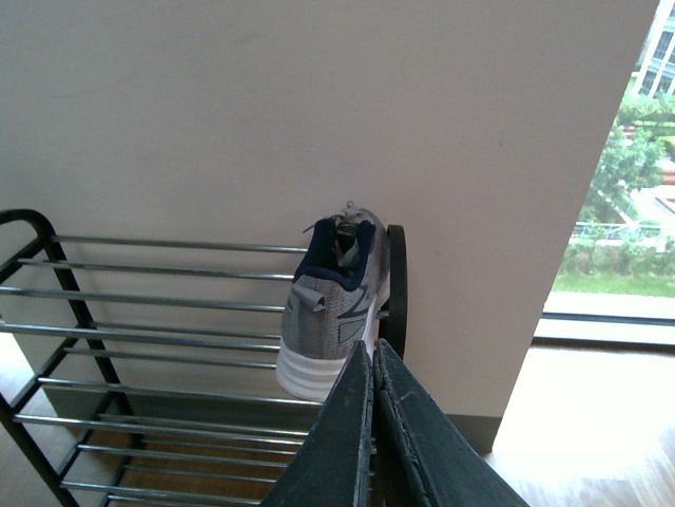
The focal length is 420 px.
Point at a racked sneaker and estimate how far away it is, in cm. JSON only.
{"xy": [331, 317], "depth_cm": 30.9}
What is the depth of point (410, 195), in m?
0.529
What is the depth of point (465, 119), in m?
0.473
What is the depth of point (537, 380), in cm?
101.6
